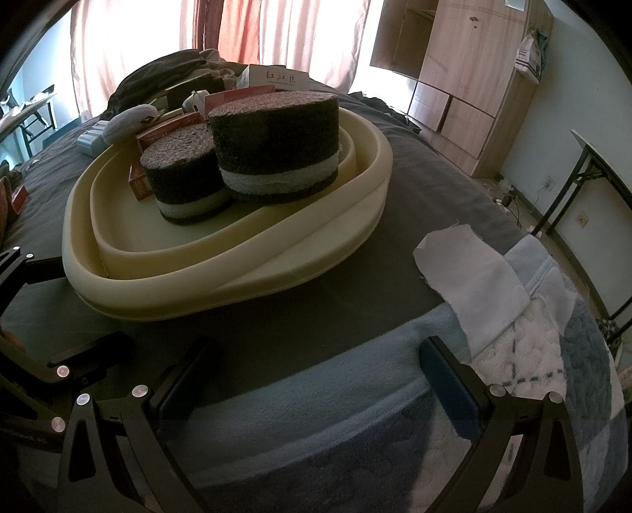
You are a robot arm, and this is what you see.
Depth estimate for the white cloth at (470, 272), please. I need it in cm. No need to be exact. approximately 13 centimeters
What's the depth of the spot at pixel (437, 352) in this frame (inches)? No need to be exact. approximately 4 inches
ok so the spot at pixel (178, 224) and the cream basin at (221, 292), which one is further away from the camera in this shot the spot at pixel (178, 224)
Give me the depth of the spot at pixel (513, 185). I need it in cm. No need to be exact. approximately 127 centimeters
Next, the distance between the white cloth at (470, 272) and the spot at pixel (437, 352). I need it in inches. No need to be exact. approximately 3 inches
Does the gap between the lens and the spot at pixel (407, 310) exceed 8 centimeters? yep
